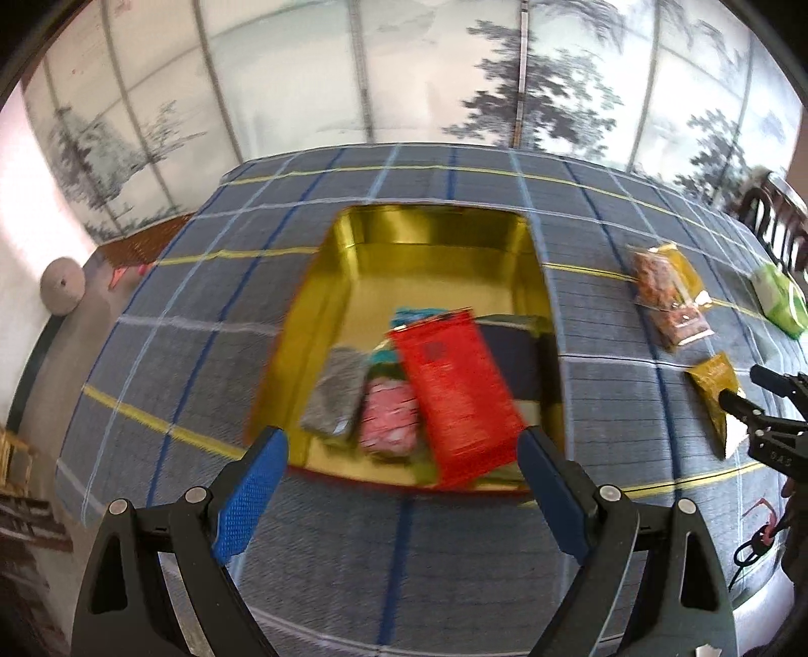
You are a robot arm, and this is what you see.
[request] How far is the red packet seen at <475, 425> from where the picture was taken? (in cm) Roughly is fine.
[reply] around 16 cm
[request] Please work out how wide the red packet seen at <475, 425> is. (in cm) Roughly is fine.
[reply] around 5 cm
